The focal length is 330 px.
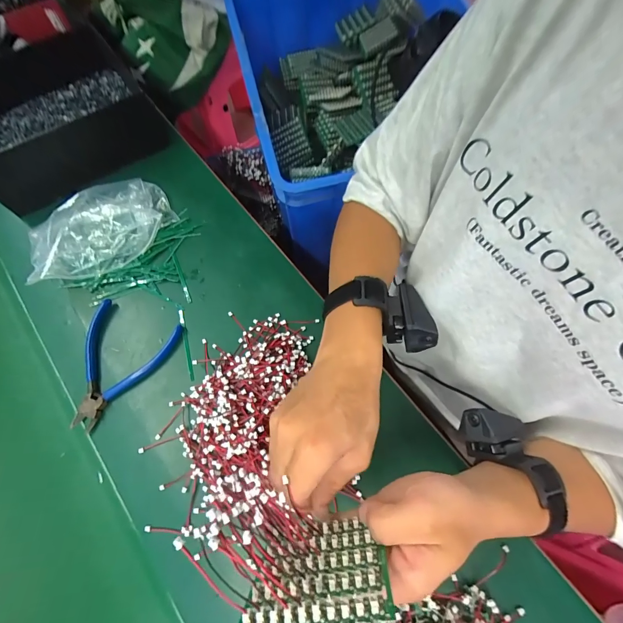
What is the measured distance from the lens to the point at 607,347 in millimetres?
202

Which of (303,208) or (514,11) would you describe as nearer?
(514,11)

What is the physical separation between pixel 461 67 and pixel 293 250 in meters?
0.65

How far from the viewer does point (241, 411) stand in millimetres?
334

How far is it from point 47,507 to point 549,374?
57.3 centimetres

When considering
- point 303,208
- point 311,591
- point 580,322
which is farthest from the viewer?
point 303,208

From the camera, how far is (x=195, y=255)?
0.43m

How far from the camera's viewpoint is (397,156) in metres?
0.30

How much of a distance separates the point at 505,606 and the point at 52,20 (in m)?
0.97

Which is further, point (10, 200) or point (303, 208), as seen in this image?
point (303, 208)

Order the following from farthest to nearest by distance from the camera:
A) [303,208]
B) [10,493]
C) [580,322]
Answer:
[303,208]
[10,493]
[580,322]

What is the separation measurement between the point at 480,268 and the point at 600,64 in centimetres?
12.9

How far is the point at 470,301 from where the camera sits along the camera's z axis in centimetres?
28.4

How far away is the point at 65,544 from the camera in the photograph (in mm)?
397

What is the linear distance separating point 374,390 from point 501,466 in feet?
0.44

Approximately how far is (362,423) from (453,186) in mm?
196

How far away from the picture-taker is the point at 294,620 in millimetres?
170

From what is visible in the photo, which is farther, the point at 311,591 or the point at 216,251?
the point at 216,251

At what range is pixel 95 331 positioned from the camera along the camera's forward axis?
1.326ft

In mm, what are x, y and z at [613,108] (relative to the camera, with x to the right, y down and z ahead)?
(152, -103, 167)

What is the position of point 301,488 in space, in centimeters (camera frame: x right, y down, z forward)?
(-0.6, 11.5, 21.4)

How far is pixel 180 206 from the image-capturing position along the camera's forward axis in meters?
0.46

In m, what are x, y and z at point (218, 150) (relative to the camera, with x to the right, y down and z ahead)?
(-0.362, -0.628, 1.292)
